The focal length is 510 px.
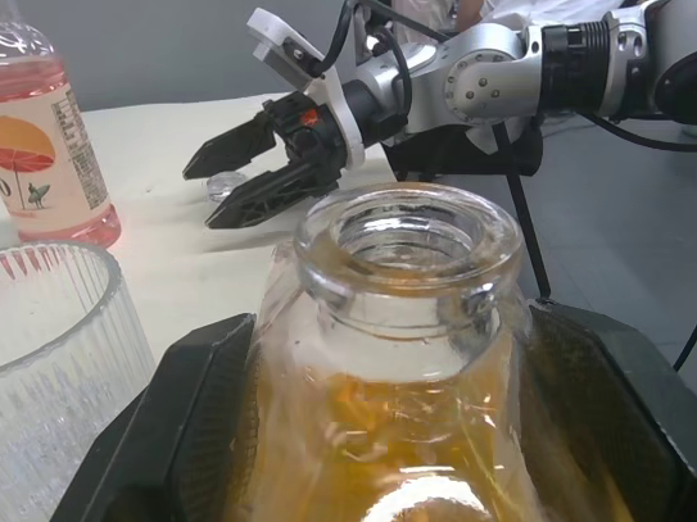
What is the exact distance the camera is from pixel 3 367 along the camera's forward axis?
0.123 m

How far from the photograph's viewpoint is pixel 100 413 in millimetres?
142

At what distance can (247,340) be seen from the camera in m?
0.086

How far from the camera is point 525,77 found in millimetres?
323

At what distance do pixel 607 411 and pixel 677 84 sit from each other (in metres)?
0.296

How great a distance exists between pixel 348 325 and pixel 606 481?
0.139 feet

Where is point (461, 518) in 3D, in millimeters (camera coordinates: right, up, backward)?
(15, -34, -65)

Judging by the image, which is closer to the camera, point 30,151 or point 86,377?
point 86,377

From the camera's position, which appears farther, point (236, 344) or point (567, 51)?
point (567, 51)

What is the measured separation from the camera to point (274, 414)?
77 mm

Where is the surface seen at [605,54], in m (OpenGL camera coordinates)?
(0.154, 0.124, -0.309)

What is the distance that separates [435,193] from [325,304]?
31 mm

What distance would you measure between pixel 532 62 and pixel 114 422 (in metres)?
0.326

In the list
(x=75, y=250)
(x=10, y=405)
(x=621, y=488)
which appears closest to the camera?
(x=621, y=488)

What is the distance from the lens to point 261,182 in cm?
33.1

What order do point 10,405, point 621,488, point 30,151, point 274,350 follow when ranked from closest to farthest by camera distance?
1. point 621,488
2. point 274,350
3. point 10,405
4. point 30,151

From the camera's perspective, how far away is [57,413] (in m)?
0.133

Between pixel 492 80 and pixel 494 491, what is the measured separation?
305 mm

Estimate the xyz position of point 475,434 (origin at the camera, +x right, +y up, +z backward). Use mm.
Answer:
(18, -25, -73)

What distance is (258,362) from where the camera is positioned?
8.5cm

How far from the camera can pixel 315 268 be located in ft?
0.271

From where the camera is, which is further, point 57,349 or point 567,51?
point 567,51

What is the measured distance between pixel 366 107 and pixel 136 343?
0.242 meters
